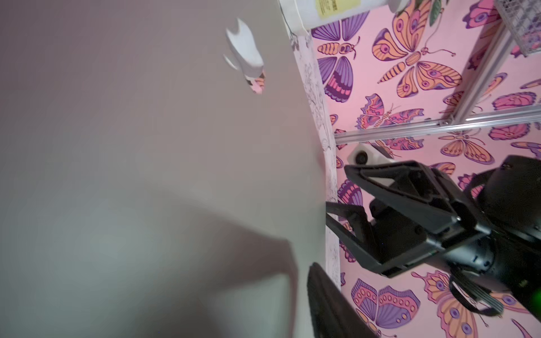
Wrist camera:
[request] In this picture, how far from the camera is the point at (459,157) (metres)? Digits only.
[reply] 0.604
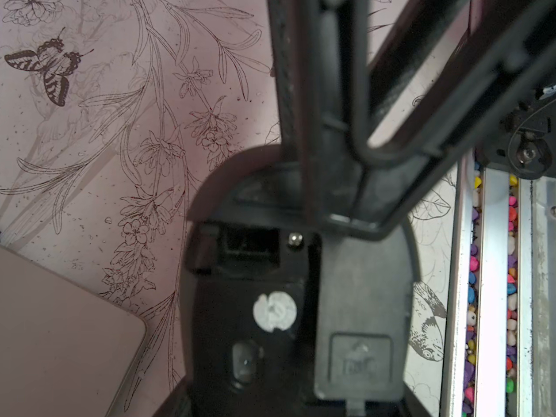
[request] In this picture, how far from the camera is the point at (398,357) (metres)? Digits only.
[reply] 0.072
